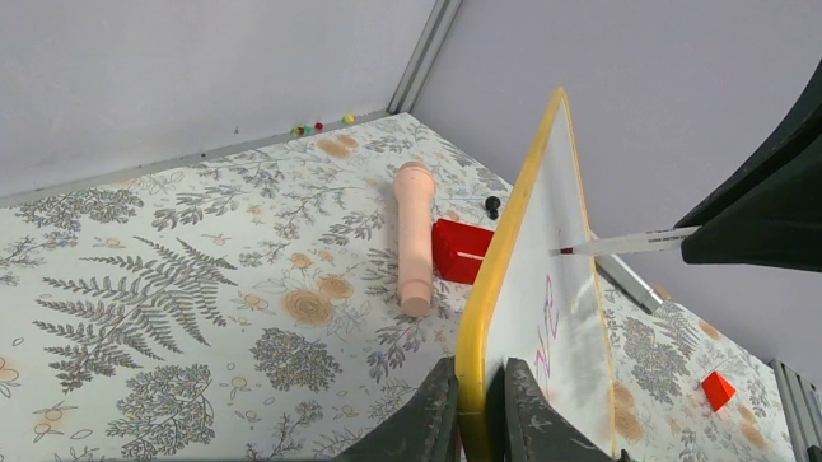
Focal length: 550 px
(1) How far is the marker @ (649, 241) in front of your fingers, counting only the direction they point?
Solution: That'd be 122 mm.
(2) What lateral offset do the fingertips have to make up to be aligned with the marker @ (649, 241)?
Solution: Roughly 84 mm right.
